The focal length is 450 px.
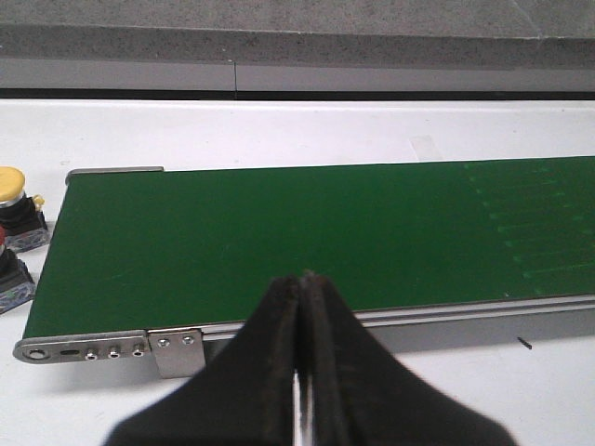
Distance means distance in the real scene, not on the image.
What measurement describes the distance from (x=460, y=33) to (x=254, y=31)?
24.5 cm

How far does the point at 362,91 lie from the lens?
1.998 ft

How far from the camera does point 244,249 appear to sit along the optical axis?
34.5cm

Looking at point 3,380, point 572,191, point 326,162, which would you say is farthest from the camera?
point 326,162

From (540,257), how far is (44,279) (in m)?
0.367

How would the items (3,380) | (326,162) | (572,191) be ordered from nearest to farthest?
(3,380) < (572,191) < (326,162)

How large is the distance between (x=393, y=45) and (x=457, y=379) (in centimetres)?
37.6

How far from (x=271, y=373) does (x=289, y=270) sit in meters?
0.263

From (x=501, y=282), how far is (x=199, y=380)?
31.8cm

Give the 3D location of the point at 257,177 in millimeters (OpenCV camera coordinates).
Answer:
(-35, -21, 398)

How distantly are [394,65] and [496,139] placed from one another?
0.158 meters

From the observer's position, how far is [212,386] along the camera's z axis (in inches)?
2.74

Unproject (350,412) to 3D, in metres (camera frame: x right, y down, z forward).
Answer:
(0.007, 0.029, 0.064)

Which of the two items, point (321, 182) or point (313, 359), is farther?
point (321, 182)

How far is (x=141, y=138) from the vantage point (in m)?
0.525

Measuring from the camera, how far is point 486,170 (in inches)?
16.80

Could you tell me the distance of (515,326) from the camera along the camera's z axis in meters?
0.397

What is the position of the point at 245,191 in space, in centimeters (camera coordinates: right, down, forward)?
(-4.4, -0.9, 38.6)

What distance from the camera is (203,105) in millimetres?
576

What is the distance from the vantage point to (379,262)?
34.6 cm

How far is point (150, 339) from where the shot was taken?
0.299 meters

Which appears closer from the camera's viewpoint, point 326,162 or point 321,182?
point 321,182

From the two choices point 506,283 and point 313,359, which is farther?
point 506,283
